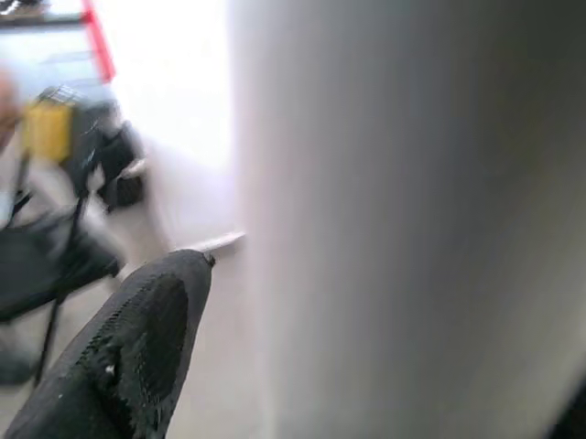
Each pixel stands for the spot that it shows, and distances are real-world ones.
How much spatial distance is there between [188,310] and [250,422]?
86.0 cm

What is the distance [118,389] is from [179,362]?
0.043 ft

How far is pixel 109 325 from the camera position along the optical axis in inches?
2.59

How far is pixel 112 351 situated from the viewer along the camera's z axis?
6.2cm

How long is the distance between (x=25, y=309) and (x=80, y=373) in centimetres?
95.8

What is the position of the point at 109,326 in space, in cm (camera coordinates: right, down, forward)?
(-3.4, 2.0, 6.6)

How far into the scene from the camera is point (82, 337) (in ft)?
0.21

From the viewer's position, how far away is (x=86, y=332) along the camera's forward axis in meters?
0.07

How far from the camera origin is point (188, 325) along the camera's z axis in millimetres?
78

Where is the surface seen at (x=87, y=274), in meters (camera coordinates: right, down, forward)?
(-0.492, 0.138, 0.862)

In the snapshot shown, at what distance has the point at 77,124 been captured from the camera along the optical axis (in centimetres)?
87.2

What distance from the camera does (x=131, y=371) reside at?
62 millimetres

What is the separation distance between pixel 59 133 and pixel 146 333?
3.300ft

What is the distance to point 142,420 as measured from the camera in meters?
0.06

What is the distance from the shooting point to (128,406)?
0.201 feet

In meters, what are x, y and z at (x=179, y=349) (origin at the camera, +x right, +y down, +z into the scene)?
(-0.023, 0.026, 0.073)
